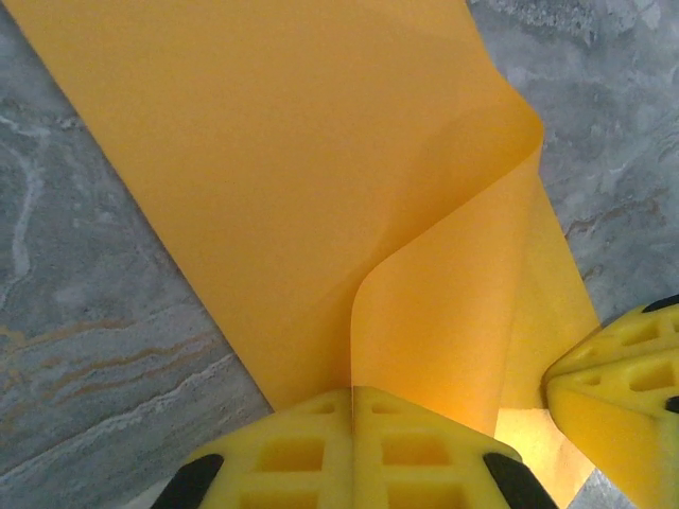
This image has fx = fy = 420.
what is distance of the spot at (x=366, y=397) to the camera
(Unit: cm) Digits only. 8.3
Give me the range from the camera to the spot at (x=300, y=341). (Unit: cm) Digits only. 9.1
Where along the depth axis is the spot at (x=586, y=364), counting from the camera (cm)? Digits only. 11.9
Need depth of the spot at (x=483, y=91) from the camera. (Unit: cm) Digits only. 11.4
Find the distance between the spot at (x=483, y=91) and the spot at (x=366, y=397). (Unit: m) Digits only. 0.086
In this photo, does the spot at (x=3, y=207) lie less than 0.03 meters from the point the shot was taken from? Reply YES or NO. NO
